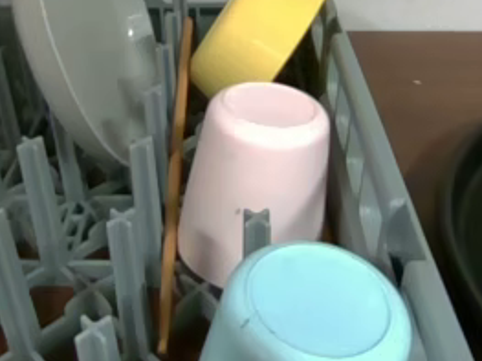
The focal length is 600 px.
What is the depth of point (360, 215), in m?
0.27
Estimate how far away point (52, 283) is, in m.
0.31
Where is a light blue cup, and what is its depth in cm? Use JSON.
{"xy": [306, 347], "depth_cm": 16.5}
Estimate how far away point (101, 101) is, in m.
0.37
